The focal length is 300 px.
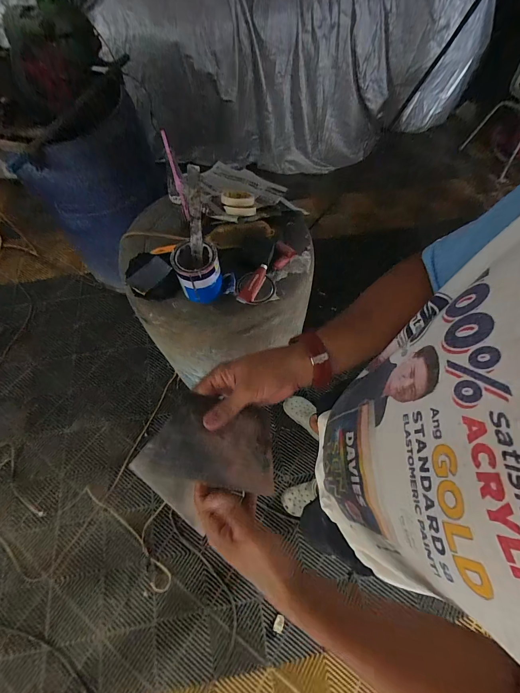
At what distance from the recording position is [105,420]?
1485mm

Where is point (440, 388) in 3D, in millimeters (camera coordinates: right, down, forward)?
(155, 36, 257)

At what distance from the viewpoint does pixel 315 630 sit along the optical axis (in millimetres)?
288

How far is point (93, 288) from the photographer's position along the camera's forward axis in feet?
6.18

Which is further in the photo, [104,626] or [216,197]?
[104,626]

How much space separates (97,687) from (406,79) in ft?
11.88

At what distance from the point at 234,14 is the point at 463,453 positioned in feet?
7.78

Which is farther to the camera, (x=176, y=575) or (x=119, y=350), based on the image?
(x=119, y=350)

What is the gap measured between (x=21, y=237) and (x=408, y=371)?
2.36 metres

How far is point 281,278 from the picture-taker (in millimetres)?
801

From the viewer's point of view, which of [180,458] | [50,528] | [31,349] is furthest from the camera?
[31,349]

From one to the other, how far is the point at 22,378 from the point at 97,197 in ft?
3.45

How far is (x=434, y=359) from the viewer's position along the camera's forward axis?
269 mm

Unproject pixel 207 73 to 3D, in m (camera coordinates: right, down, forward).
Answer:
(-0.311, -1.632, 1.794)

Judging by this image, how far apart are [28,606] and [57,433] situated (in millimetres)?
649

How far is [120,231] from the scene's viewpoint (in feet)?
4.47

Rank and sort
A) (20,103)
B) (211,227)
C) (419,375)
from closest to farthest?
(419,375), (211,227), (20,103)

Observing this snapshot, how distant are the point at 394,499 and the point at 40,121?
58.09 inches

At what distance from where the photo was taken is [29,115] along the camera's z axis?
39.92 inches

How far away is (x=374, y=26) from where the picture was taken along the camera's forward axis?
1.67 m

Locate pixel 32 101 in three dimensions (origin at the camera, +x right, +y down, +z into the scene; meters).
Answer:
(-0.753, -0.814, 0.994)

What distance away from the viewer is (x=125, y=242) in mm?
845

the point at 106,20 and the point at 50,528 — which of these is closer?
the point at 50,528
